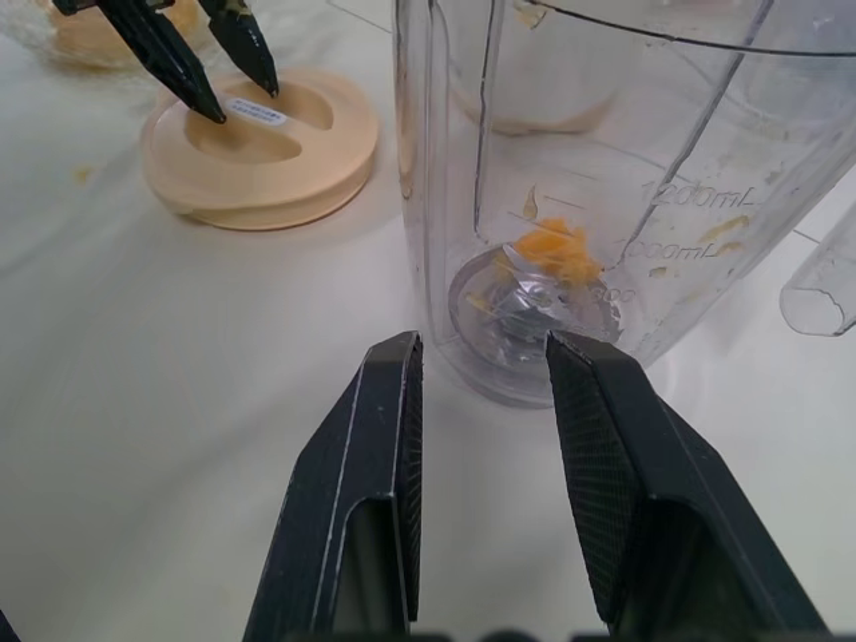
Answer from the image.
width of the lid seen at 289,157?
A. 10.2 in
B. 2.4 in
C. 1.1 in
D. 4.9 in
D.
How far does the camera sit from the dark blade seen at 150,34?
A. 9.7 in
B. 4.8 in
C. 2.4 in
A.
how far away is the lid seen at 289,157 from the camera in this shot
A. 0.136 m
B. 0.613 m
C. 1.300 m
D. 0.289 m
D.
